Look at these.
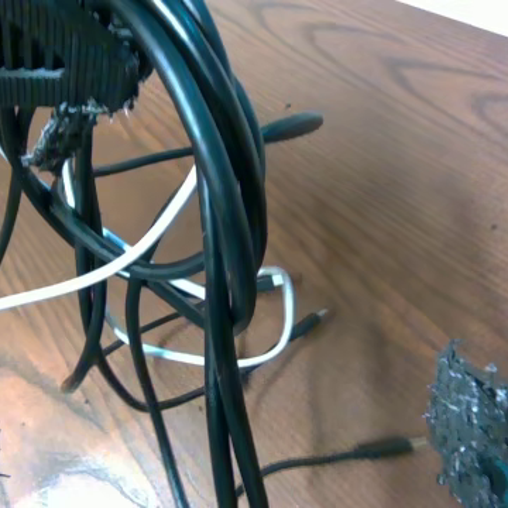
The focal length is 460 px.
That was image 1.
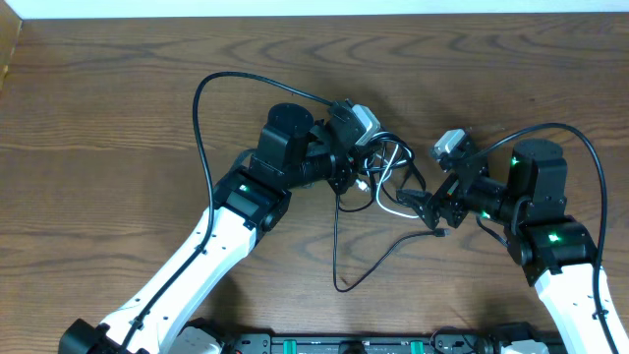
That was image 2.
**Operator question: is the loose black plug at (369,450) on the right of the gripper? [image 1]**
Yes.

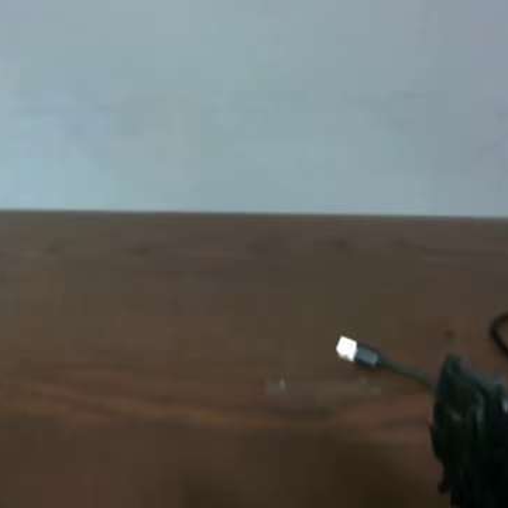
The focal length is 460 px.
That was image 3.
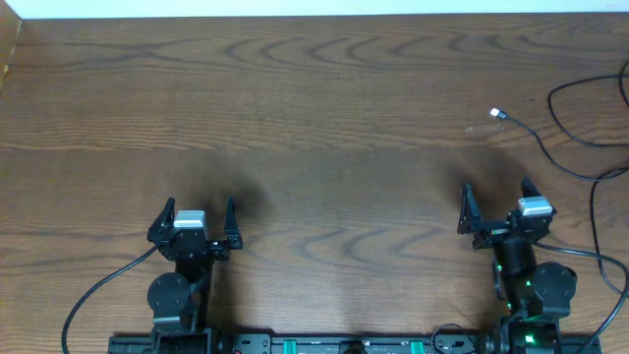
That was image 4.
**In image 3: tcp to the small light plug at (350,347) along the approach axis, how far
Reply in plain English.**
About 22.7 cm, forward only.

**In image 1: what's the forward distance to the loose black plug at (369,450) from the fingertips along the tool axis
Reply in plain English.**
Roughly 12.8 cm ahead of the tips.

